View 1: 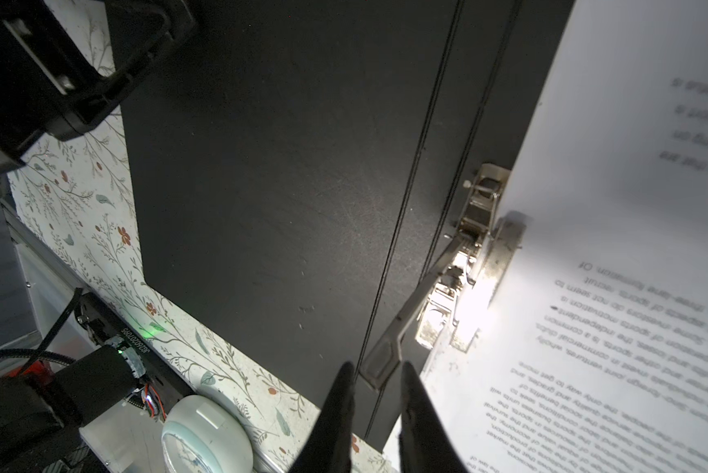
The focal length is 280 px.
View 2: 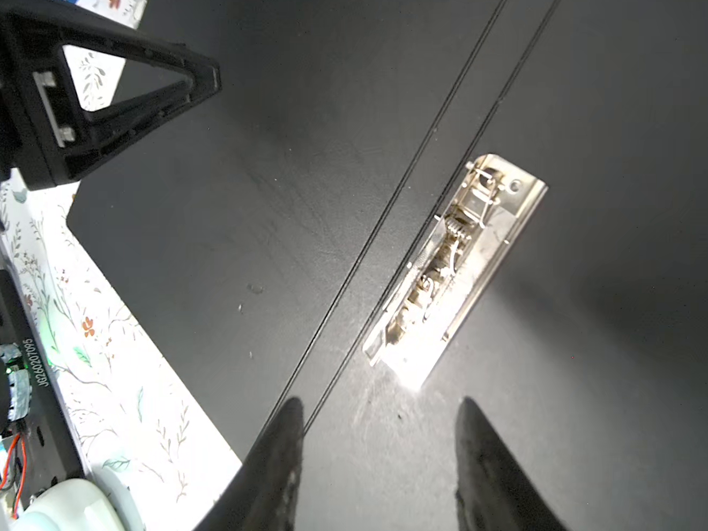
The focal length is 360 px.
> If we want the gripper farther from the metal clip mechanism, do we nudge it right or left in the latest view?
left
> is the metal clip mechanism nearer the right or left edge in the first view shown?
right
